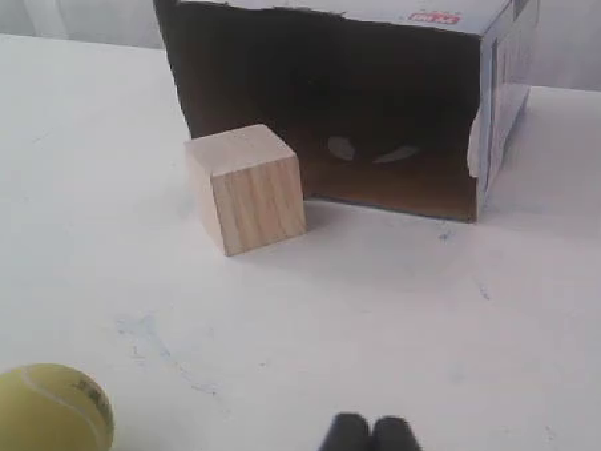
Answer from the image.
Query: Does the open cardboard box located at 346,93 need to move down or up in the image so that it reaches the yellow tennis ball located at 35,434?
Result: down
Query: Seen from the wrist camera, is moving the pale wooden cube located at 246,186 toward the open cardboard box located at 346,93 a move to the right or to the left?
Result: right
Query: Tell me whether the pale wooden cube located at 246,186 needs to go down or up in the image to reach the yellow tennis ball located at 35,434.
Result: down
Query: The pale wooden cube located at 246,186 is where the yellow tennis ball located at 35,434 has to end up. Which way does it move, left or right?
Result: right
Query: Does the pale wooden cube located at 246,186 span less than 0.1 meters in width? (Y/N)
Result: Y
